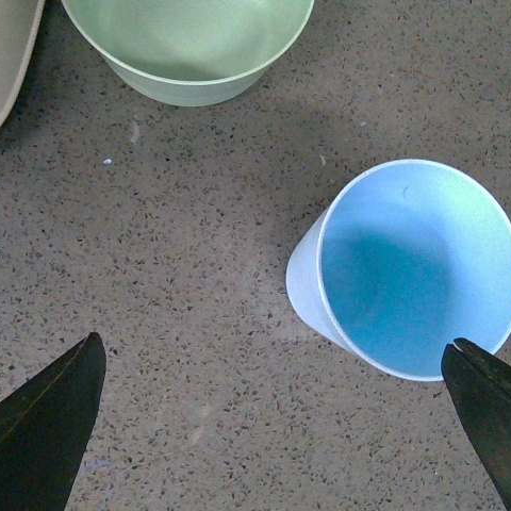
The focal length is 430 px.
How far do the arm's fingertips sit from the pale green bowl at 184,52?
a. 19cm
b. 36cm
a.
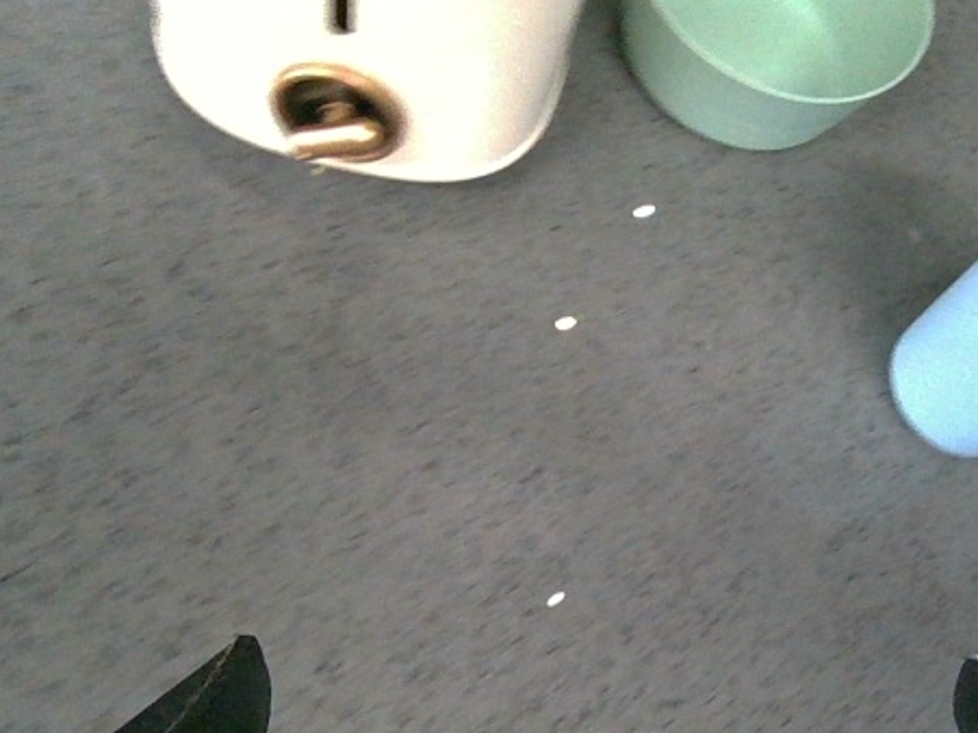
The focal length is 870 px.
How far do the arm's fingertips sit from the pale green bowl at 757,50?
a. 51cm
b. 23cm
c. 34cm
c.
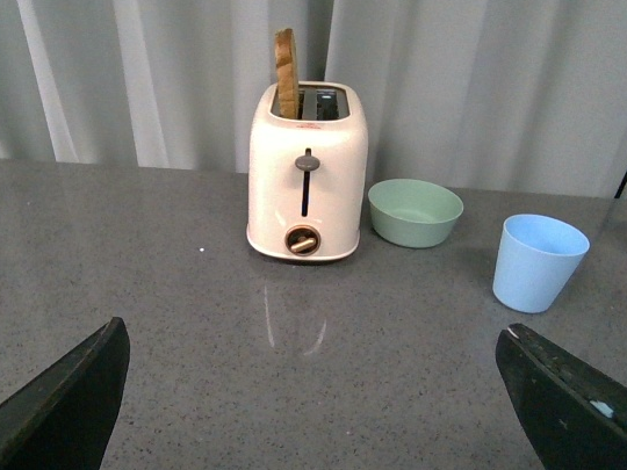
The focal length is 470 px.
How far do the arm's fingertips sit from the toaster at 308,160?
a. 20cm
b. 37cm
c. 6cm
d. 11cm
b.
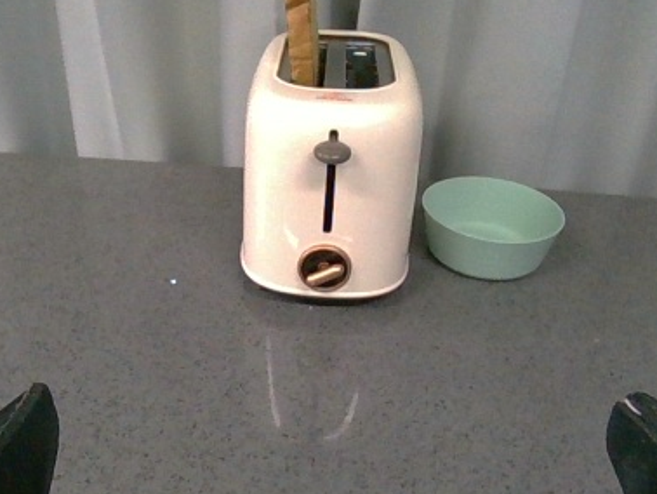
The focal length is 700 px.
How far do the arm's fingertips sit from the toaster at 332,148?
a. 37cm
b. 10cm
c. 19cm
a.
